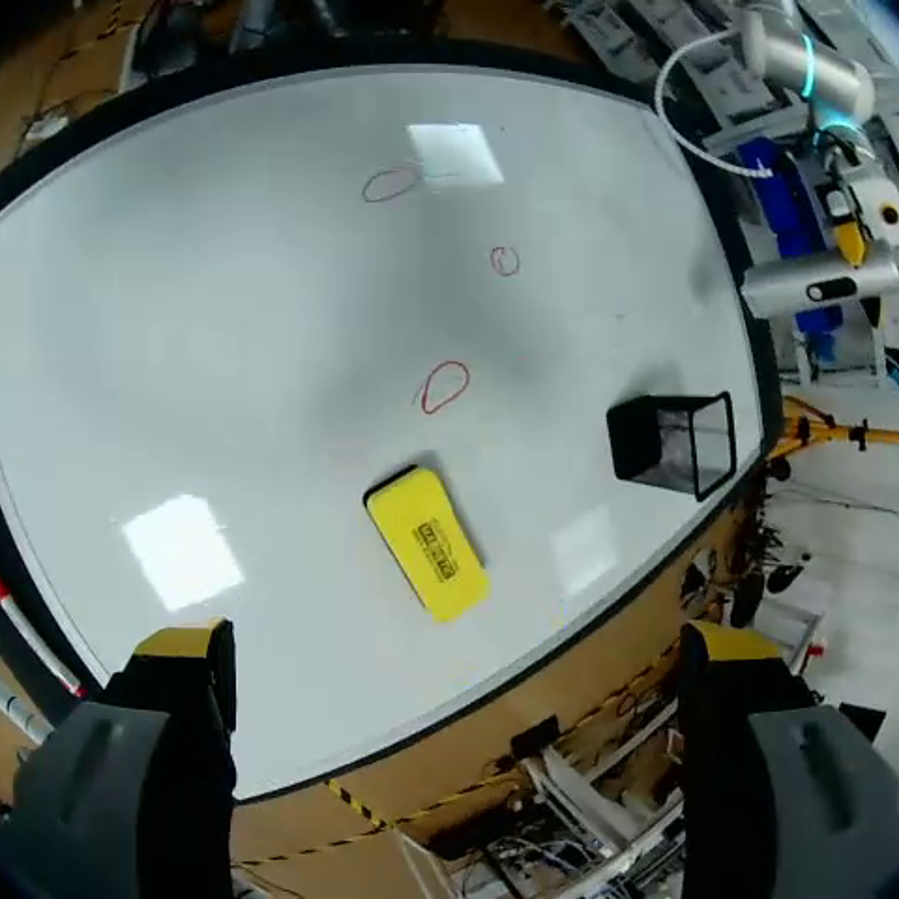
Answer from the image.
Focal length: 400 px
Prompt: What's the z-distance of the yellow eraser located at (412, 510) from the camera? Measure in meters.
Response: 0.25 meters.

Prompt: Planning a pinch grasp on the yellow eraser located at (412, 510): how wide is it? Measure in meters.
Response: 0.05 meters.

